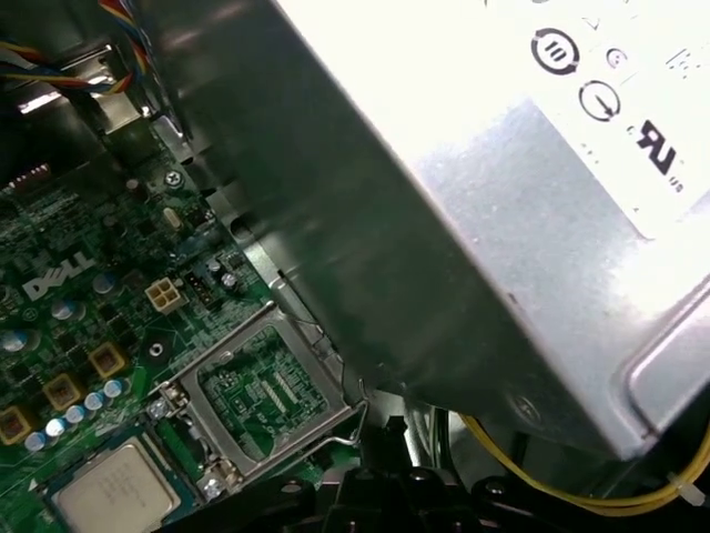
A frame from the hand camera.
Question: Tell me the distance between the large grey sheet-metal box seen at (533, 222) and the cpu seen at (117, 489).
Answer: ~17.1 centimeters

Question: Tell me the distance between the spot at pixel (341, 389) and the spot at pixel (230, 63).
Answer: ~13.6 centimeters

Question: Tell me the distance between the spot at pixel (295, 396) and the spot at pixel (91, 166).
Answer: ~11.5 centimeters

Question: Tell me the distance between the spot at pixel (535, 348) and the spot at pixel (251, 354).
Answer: ~14.6 centimeters

Question: Which is the far one, the large grey sheet-metal box seen at (533, 222) or the cpu seen at (117, 489)?
Answer: It's the cpu.

Question: Distance from camera to the spot at pixel (341, 389) minus distance to the spot at pixel (91, 166): what is it?
Answer: That's about 2.7 centimeters.

